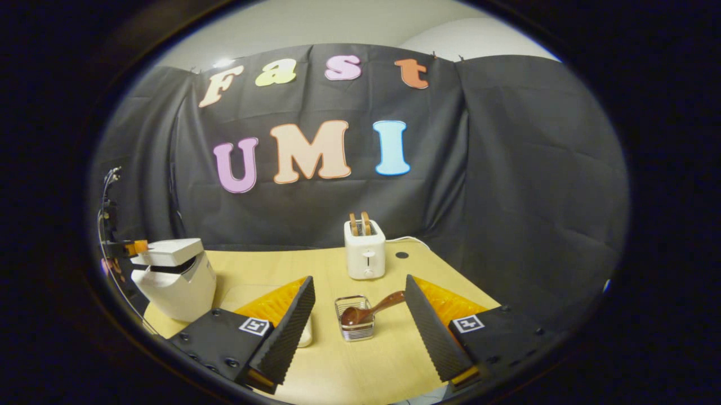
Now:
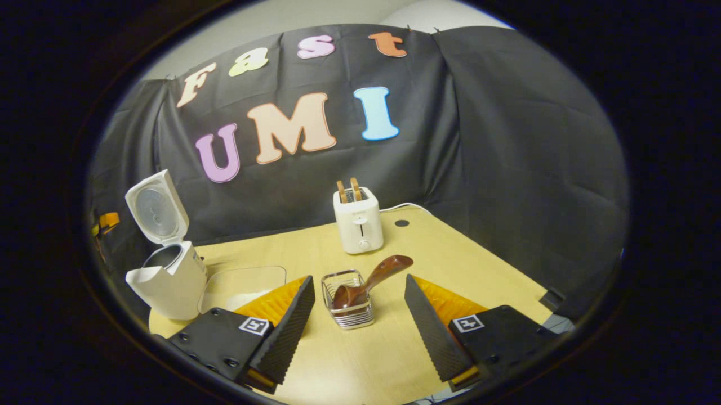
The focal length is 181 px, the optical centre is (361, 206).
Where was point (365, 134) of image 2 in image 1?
[378, 168]
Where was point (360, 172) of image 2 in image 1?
[369, 204]
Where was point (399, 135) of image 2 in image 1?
[410, 172]
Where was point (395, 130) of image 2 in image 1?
[407, 167]
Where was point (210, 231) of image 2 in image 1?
[217, 237]
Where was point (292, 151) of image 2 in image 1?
[308, 175]
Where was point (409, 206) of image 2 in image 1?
[410, 239]
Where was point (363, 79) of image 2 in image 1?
[383, 110]
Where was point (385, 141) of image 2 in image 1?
[395, 177]
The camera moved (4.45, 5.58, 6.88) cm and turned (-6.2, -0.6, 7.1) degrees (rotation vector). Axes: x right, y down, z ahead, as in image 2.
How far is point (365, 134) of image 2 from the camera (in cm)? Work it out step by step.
Match in image 1: (378, 168)
Lens distortion: too large to triangulate
Depth by eye ≈ 75.9 cm
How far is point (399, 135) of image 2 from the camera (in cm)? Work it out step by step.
Match in image 1: (410, 172)
Lens distortion: too large to triangulate
Depth by eye ≈ 78.0 cm
